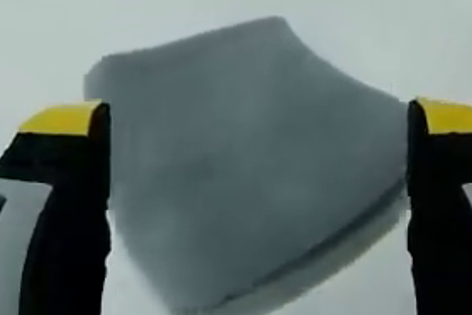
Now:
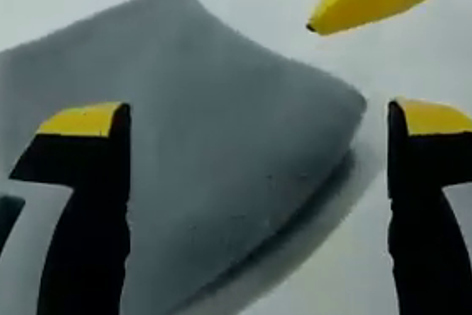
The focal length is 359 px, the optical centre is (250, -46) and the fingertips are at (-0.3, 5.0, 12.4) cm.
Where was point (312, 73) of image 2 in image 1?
[392, 103]
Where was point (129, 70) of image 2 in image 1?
[223, 87]
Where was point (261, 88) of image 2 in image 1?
[348, 113]
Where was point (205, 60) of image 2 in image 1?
[297, 85]
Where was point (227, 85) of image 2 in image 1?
[320, 107]
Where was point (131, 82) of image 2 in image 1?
[222, 97]
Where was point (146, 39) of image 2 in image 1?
[250, 62]
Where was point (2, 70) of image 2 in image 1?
[109, 76]
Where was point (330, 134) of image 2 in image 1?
[395, 156]
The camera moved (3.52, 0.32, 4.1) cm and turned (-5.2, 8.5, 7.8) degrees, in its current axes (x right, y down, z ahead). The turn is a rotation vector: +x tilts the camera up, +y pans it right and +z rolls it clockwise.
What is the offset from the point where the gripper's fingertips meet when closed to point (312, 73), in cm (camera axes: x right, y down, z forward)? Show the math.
Match in image 1: (392, 103)
Lens distortion: too large to triangulate
Depth by eye ≈ 17.9 cm
Right of the camera ≈ 3.2 cm
Down from the camera ≈ 6.3 cm
Offset = (right, down, depth) − fingertips = (3.2, 6.3, 17.9) − (-0.3, 5.0, 12.4) = (3.5, 1.3, 5.5) cm
Between the fingers? no
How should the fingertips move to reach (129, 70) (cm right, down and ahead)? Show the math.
Match in image 1: (223, 87)
Lens distortion: too large to triangulate
Depth by eye ≈ 19.1 cm
Right of the camera ≈ -7.0 cm
Down from the camera ≈ 6.7 cm
Offset = (right, down, depth) − fingertips = (-7.0, 6.7, 19.1) − (-0.3, 5.0, 12.4) = (-6.7, 1.7, 6.7) cm
Between the fingers? no
